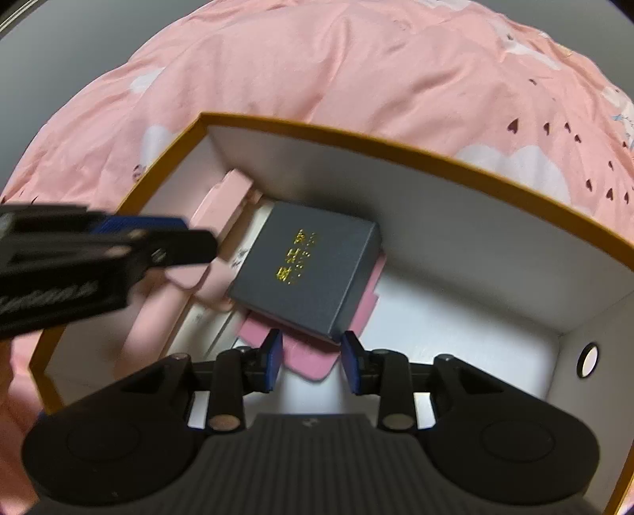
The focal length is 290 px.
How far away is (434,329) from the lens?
0.20 m

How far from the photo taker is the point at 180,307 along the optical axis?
0.19m

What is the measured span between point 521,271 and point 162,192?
0.755 feet

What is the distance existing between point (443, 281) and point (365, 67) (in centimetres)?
19.3

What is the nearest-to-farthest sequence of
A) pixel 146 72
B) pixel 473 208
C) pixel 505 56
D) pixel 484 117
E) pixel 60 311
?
pixel 60 311 → pixel 473 208 → pixel 484 117 → pixel 505 56 → pixel 146 72

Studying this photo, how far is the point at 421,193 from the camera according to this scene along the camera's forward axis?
0.459ft

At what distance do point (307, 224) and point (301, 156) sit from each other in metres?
0.04

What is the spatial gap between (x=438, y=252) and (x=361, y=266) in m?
0.05

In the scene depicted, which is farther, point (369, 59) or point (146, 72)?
point (146, 72)

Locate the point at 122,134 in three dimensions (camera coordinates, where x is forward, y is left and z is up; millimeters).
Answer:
(233, 192, 133)

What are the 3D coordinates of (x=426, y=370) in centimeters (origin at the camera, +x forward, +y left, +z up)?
(9.0, -3.8, -3.5)

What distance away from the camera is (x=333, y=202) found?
0.19 metres

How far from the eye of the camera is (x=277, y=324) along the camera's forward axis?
19.7cm

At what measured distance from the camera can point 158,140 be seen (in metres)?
0.23

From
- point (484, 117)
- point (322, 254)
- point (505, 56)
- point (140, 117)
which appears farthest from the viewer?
point (505, 56)

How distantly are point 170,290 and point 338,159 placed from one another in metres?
0.14

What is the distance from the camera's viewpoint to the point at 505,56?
26.1 cm

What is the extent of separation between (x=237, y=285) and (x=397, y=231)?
106 millimetres

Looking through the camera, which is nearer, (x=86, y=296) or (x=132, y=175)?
(x=86, y=296)

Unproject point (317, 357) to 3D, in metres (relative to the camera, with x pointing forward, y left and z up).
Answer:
(0.184, -0.003, -0.059)

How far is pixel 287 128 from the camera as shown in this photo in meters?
0.15

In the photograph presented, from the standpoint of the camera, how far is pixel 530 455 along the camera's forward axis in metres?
0.04

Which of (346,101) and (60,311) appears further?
(346,101)
